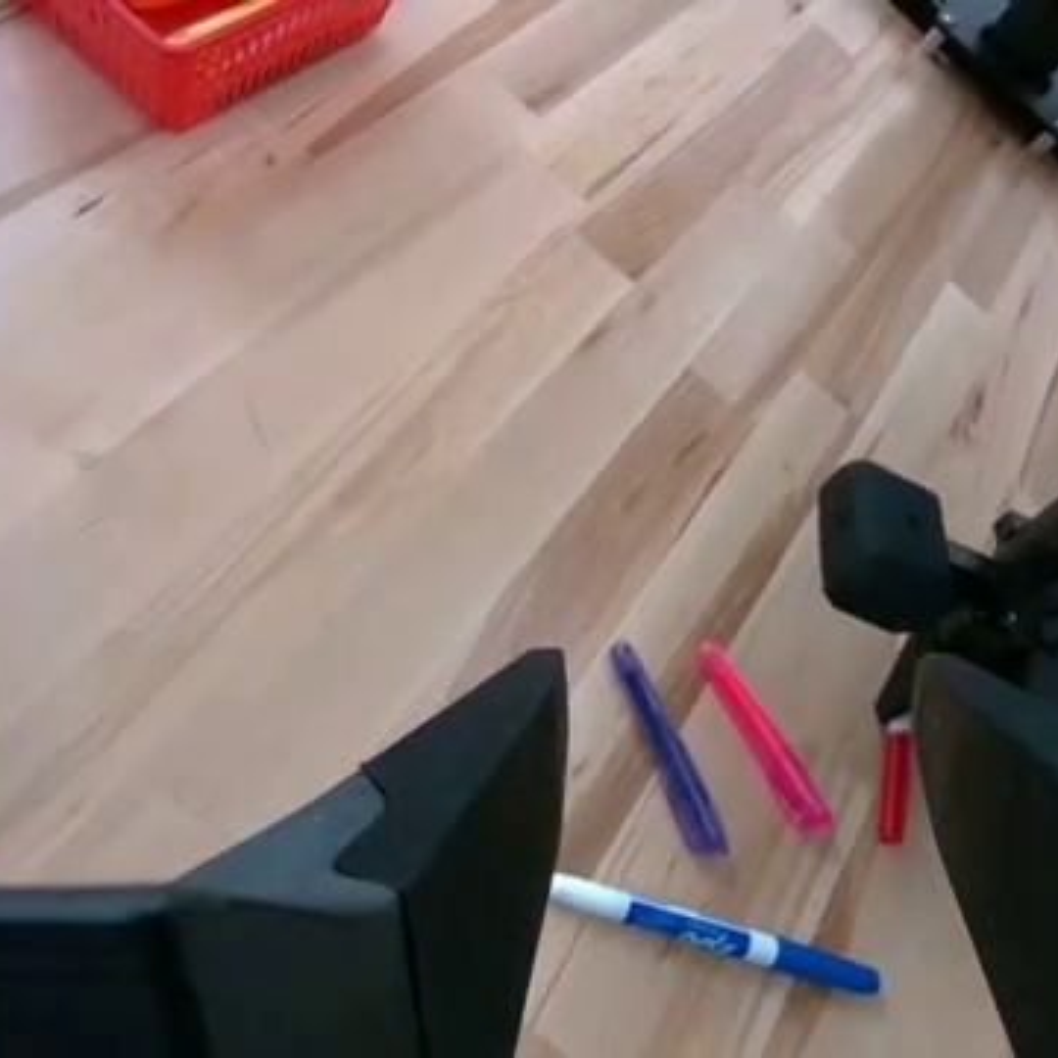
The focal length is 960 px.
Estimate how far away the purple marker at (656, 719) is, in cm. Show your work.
Actual size ~ 8.8 cm
Endpoints: (624, 640), (711, 856)
Apparent size = sqrt((711 - 624)**2 + (856 - 640)**2) = 233 px
Distance from the camera = focal length * actual size / apparent size = 960 * 8.8 / 233 = 36.3 cm
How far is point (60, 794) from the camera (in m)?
0.278
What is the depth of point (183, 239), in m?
0.363
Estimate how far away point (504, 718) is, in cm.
8.5
